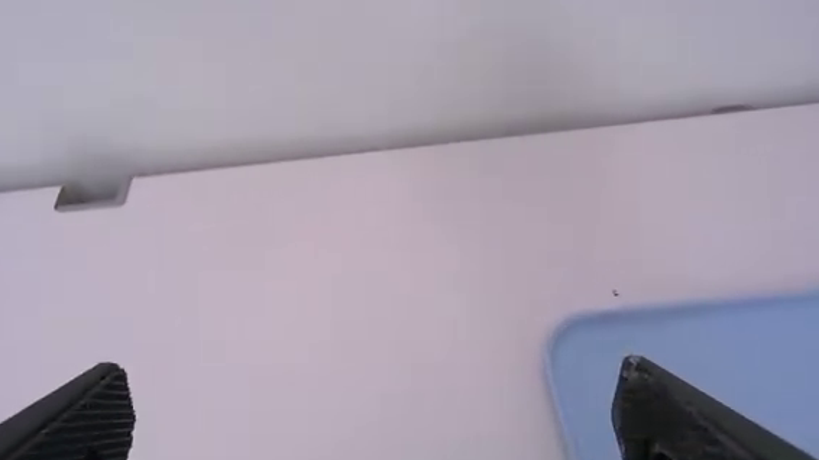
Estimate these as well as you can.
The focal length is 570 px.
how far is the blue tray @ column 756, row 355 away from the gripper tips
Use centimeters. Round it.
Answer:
36 cm, roughly.
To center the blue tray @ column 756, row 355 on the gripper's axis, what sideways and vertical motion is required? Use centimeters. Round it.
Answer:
Go 24 cm right and 18 cm down.
